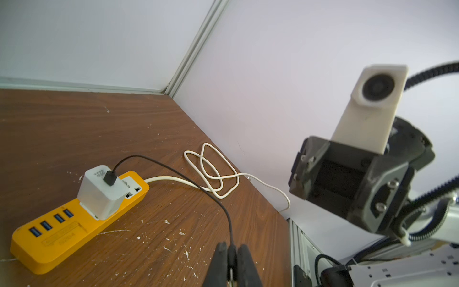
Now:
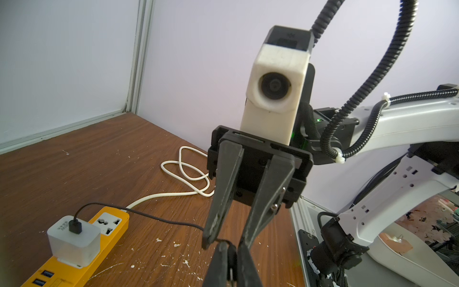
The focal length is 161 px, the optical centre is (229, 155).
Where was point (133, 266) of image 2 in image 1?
[138, 238]
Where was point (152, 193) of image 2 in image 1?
[170, 175]
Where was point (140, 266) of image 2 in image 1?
[145, 240]
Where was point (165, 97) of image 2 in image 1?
[204, 93]
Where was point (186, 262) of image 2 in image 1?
[186, 253]
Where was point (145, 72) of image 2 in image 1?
[194, 65]
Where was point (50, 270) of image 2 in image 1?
[71, 211]
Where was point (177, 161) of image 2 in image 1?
[199, 154]
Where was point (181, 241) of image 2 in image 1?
[186, 231]
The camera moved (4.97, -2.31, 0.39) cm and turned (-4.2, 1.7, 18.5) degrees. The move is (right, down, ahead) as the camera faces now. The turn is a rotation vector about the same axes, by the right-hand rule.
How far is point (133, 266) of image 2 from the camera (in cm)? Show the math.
In image 1: (138, 238)
Lens distortion: small, but non-square pixels can throw off triangulation
Depth by eye ≈ 27.0 cm
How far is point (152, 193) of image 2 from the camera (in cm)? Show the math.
In image 1: (170, 175)
Lens distortion: small
Without the rotation = (170, 175) rotated by (4.2, -1.7, -18.5) degrees = (173, 182)
Disparity in x = 173 − 152 = 21 px
Pixels from centre = 173 − 229 = -56 px
Depth = (focal length × move right − pixels from centre × move ahead) / disparity = (161 × 4.97 − (-56) × 0.39) / 21 = (800.17 − (-21.84)) / 21 = 822.01 / 21 = 39.1 cm
